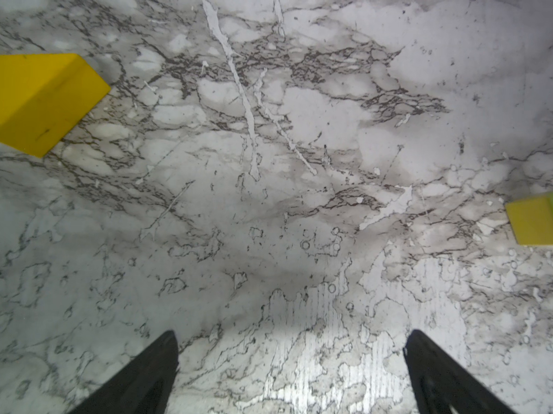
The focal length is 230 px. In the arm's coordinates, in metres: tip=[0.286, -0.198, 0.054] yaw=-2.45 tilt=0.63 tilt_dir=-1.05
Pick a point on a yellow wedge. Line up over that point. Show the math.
Yellow wedge: pixel (42, 100)
Where the gripper would land: (277, 313)
Gap right in the picture ~ -0.126 m
Gap up in the picture ~ 0.111 m
Picture right, in the arm's axes = (cos(yaw), sin(yaw)) = (cos(-2.45), sin(-2.45)) = (-0.770, -0.638)
Picture up, in the arm's axes = (-sin(yaw), cos(yaw)) = (0.638, -0.770)
Move = gap right * picture right + gap up * picture up = -0.126 * (-0.770, -0.638) + 0.111 * (0.638, -0.770) = (0.168, -0.005) m
Target = tip + move = (0.286, -0.198) + (0.168, -0.005) = (0.454, -0.203) m
Length of the move = sqrt(0.168**2 + (-0.005)**2) = 0.168 m
Lined up already (within 0.02 m)? 0.168 >= 0.02, so no
